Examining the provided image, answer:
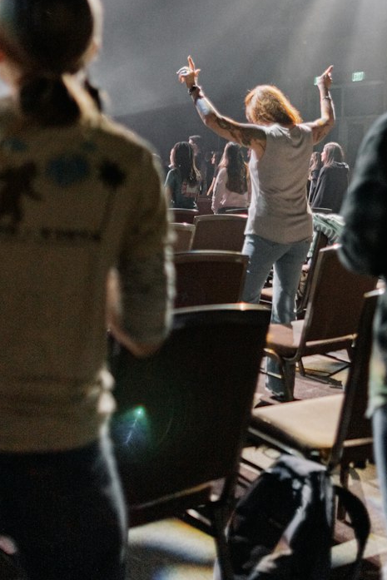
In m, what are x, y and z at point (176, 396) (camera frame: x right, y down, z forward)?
(-0.04, 0.25, 1.91)

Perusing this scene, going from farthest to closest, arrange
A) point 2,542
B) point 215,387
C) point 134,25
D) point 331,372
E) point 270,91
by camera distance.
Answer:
point 134,25 → point 331,372 → point 270,91 → point 2,542 → point 215,387

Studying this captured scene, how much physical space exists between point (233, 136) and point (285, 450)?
1.78 m

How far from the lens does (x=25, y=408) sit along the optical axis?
118cm

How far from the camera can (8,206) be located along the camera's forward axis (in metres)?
1.12

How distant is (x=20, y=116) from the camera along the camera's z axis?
1.14 meters

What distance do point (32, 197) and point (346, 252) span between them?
1.94 feet

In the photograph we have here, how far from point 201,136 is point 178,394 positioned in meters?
14.7

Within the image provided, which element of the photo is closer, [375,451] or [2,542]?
[375,451]

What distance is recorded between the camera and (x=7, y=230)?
1123 mm

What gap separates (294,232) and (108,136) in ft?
9.55

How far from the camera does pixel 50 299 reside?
3.82 ft

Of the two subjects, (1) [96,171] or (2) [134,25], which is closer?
(1) [96,171]

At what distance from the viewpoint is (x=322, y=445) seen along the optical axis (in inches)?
93.8

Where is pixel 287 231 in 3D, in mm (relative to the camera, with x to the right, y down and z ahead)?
(488, -303, 4003)

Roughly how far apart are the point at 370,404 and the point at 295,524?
70 centimetres

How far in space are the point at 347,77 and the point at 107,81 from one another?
5.12m

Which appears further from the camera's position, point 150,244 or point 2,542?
point 2,542

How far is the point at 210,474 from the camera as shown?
82.0 inches

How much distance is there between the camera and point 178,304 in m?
3.09

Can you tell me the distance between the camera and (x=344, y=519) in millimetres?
3013

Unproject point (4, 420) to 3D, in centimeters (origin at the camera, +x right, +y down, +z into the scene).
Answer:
(-27, 18, 118)

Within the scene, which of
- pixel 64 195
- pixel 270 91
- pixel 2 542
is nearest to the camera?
pixel 64 195
